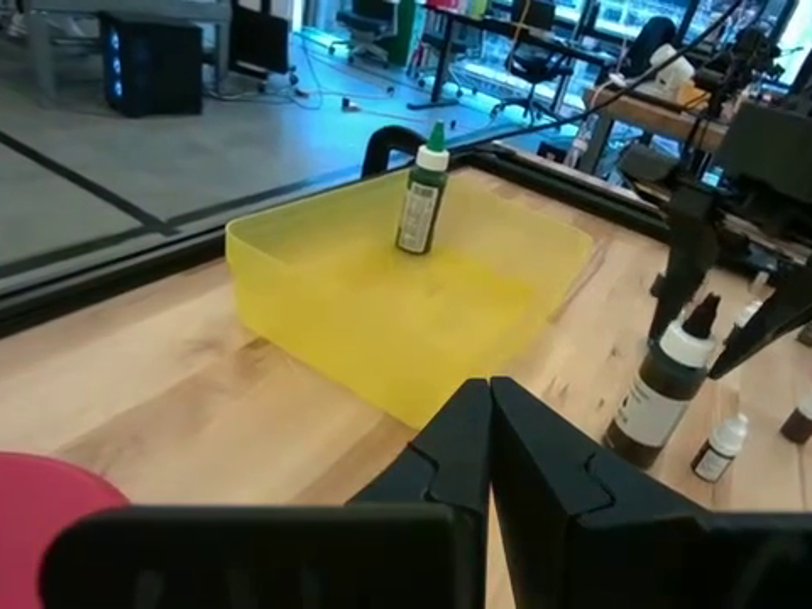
**in gripper frame, up/down to the green bottle?**
The gripper's vertical error to the green bottle, expressed in its own frame, is 1 mm up.

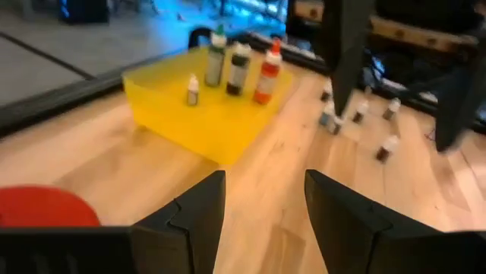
**in gripper frame, up/down to the green bottle at pixel (218, 38)?**
The gripper's vertical error to the green bottle at pixel (218, 38), expressed in its own frame, is 76 mm up.

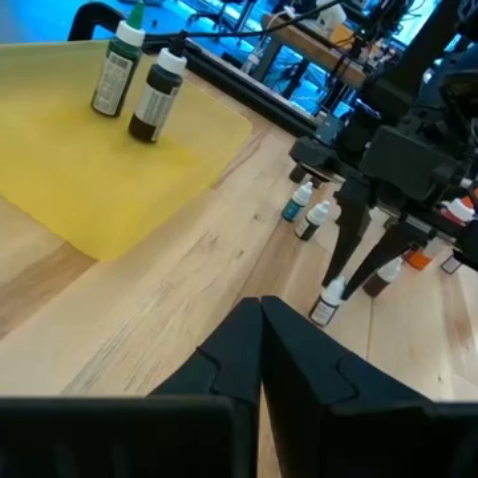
**in gripper frame, up/down to the green bottle?**
The gripper's vertical error to the green bottle, expressed in its own frame, is 94 mm up.

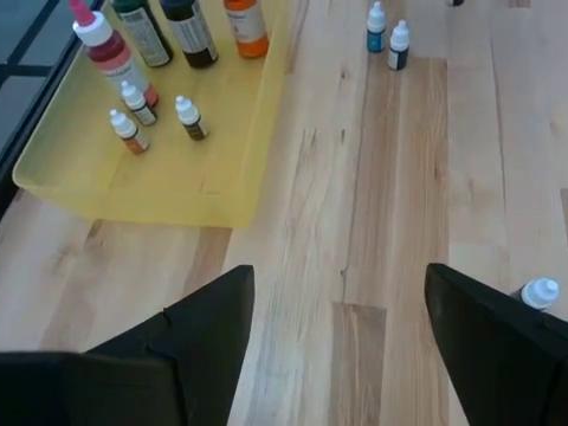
**in gripper frame, up/down to the cap at pixel (540, 291)?**
The gripper's vertical error to the cap at pixel (540, 291), expressed in its own frame, is 68 mm down.

